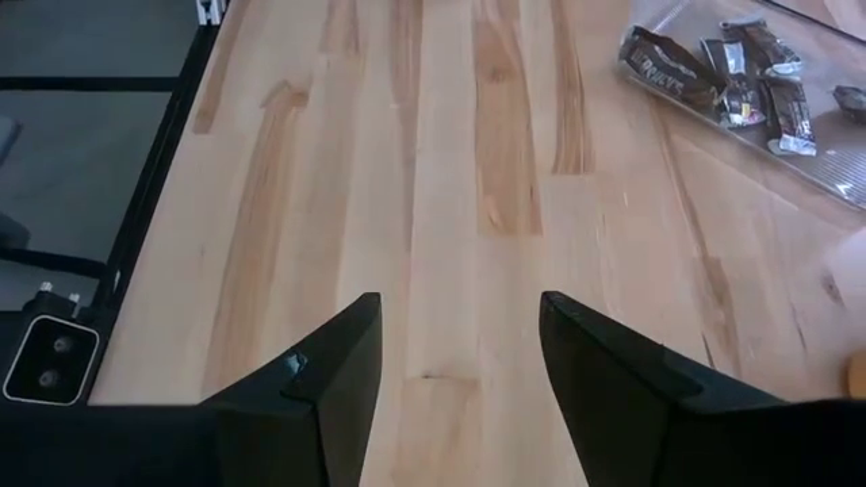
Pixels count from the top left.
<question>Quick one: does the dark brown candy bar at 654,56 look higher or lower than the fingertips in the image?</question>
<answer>higher</answer>
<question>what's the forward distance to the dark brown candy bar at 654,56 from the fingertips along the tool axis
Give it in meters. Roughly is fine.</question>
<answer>0.26 m</answer>
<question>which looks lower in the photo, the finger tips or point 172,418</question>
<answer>point 172,418</answer>
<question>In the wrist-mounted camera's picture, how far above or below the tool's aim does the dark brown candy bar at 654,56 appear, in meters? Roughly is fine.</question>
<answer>up: 0.07 m</answer>
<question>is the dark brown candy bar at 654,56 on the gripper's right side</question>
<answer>yes</answer>
